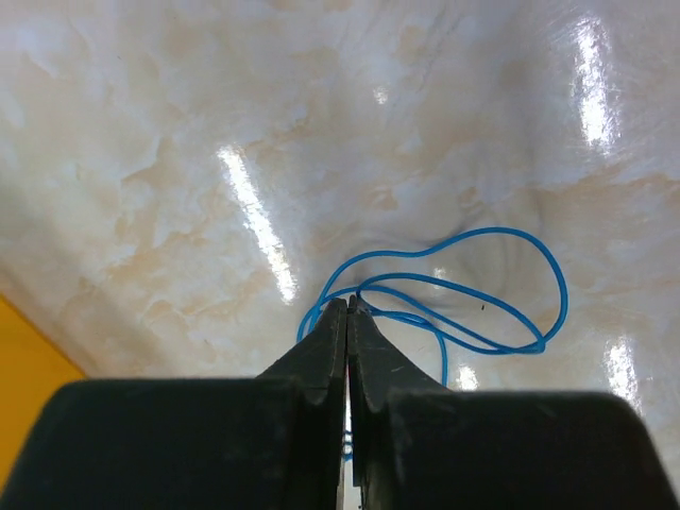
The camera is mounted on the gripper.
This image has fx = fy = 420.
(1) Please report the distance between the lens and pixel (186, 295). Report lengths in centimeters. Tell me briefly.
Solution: In camera coordinates, pixel (186, 295) has a depth of 18 centimeters.
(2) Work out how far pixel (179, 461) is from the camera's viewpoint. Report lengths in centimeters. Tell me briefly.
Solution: In this image, the depth of pixel (179, 461) is roughly 3 centimeters.
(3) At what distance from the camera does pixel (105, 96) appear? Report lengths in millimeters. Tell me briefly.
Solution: From the viewpoint of this photo, pixel (105, 96) is 145 millimeters away.
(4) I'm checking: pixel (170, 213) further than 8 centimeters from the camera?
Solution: Yes
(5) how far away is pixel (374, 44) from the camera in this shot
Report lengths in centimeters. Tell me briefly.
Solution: The z-distance from the camera to pixel (374, 44) is 12 centimeters.
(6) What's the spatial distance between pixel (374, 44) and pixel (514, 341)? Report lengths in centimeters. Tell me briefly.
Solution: The distance from pixel (374, 44) to pixel (514, 341) is 12 centimeters.
